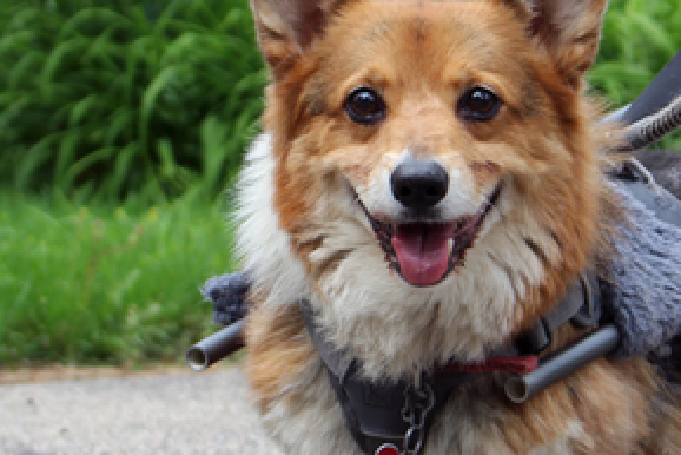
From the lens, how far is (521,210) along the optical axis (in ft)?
9.52

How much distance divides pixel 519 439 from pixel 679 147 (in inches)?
176

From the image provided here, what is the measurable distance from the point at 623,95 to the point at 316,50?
4456 millimetres

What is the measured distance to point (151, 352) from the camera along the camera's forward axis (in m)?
6.14

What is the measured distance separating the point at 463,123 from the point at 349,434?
54cm

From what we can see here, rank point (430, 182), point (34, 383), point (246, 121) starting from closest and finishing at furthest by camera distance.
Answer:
point (430, 182) < point (34, 383) < point (246, 121)

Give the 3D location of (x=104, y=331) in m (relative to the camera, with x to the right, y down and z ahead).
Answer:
(-0.80, 0.35, 6.12)

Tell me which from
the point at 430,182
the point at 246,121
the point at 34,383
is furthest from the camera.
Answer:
the point at 246,121

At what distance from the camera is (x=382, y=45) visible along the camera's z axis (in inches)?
116

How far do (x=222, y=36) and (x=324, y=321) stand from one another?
4.95 meters

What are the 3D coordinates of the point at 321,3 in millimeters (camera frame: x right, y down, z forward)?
(-33, -392, 3105)

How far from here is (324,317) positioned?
2944 mm

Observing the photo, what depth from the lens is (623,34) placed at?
7387 mm

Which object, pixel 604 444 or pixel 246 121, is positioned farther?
pixel 246 121

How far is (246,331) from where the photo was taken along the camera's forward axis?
126 inches

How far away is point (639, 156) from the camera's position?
366 centimetres

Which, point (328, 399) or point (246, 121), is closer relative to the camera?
point (328, 399)

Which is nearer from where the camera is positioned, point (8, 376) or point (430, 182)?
point (430, 182)

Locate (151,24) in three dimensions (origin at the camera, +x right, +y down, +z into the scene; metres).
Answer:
(-0.84, -0.90, 7.97)

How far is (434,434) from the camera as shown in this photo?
2864 mm

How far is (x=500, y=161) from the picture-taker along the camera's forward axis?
9.37 feet

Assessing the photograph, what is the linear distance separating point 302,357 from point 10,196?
192 inches

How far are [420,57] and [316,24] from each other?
0.27 m
